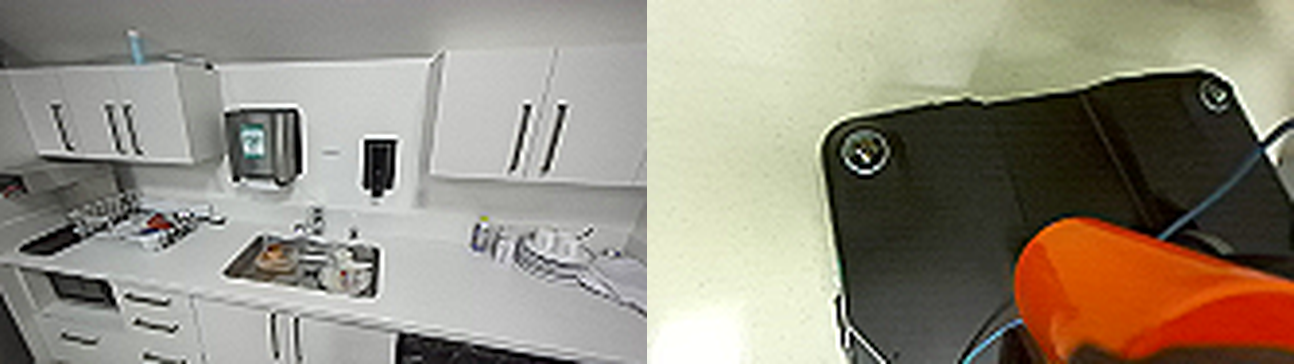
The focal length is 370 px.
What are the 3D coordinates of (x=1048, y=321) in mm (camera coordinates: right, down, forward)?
(29, 51, 134)

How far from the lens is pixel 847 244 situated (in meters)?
0.409

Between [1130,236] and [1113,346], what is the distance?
2.38 inches

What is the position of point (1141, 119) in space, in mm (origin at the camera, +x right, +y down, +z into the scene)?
(254, -93, 545)

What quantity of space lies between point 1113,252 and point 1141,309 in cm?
3.7

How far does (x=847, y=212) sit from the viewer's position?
1.376ft

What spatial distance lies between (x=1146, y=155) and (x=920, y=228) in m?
0.335

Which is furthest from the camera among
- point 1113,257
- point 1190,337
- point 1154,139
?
point 1154,139

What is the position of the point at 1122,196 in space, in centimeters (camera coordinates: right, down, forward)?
(21.3, 2.0, 51.9)

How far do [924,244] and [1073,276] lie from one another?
301mm

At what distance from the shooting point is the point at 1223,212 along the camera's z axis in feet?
1.699

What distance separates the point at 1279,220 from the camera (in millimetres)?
538

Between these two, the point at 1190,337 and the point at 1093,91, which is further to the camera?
the point at 1093,91

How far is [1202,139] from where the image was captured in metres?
0.554

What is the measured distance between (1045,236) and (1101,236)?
0.027 m

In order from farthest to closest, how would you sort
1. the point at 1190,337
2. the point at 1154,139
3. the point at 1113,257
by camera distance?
the point at 1154,139, the point at 1113,257, the point at 1190,337

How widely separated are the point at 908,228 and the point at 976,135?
0.150 meters

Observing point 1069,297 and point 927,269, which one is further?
point 927,269

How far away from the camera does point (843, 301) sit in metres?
0.391

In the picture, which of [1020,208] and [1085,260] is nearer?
[1085,260]

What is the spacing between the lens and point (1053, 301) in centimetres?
13.8

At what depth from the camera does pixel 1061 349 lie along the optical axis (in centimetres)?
11.8

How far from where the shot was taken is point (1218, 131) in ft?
1.853
